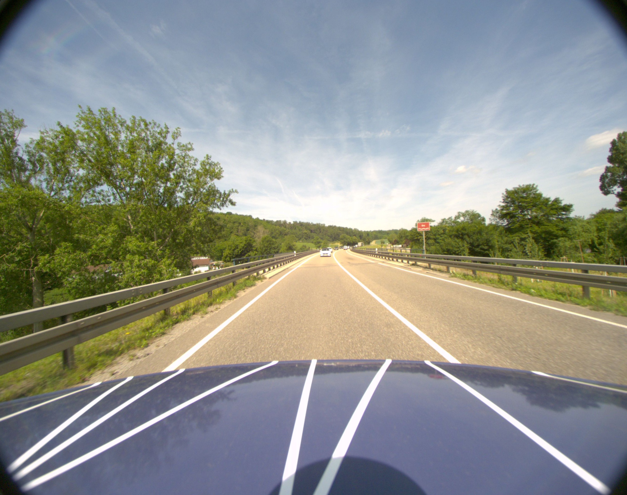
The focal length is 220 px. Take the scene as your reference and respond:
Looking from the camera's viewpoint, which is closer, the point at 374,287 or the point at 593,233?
the point at 374,287

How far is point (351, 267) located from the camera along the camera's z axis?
711 inches

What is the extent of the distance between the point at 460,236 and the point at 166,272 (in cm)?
4802

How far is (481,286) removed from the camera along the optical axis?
8.36 m

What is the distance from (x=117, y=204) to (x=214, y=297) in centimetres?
2086

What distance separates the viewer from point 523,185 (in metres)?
46.7

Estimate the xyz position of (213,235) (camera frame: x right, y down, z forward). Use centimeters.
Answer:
(-1544, -226, 3346)

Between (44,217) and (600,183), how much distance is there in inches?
4718

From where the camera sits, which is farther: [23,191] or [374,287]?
[23,191]

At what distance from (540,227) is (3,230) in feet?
268

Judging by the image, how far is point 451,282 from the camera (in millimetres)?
9407

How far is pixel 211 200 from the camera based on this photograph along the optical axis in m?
26.4

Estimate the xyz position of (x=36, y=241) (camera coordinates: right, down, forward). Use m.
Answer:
(-25.67, -0.76, 20.31)

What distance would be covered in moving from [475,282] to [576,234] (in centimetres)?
5083

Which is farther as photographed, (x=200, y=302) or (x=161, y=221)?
(x=161, y=221)

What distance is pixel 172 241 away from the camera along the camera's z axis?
29094mm

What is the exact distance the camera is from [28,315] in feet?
85.6

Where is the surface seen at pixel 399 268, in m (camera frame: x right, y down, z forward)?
(6.00, 1.35, 15.69)

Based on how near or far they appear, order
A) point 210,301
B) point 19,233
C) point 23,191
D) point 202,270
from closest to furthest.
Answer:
point 210,301 < point 23,191 < point 19,233 < point 202,270

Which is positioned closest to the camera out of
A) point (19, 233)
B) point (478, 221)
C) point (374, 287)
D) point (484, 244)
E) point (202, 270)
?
point (374, 287)

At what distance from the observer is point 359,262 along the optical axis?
2342 cm

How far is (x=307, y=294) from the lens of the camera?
308 inches

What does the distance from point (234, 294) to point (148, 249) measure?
67.3 ft
